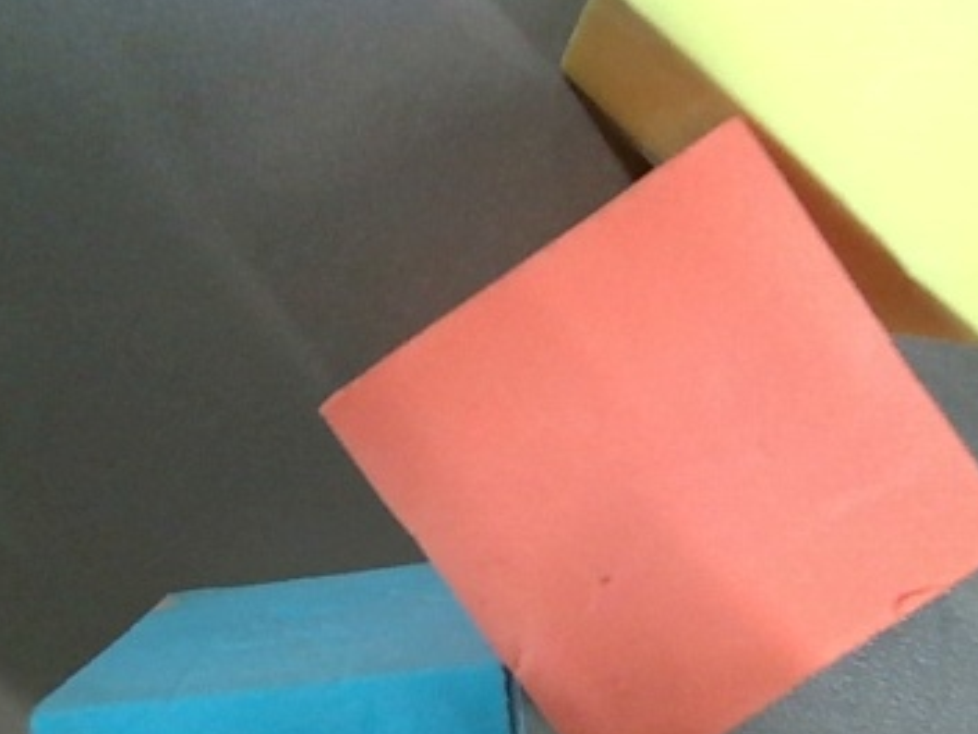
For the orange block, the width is 2.3 inches.
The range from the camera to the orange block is 5.0 inches.
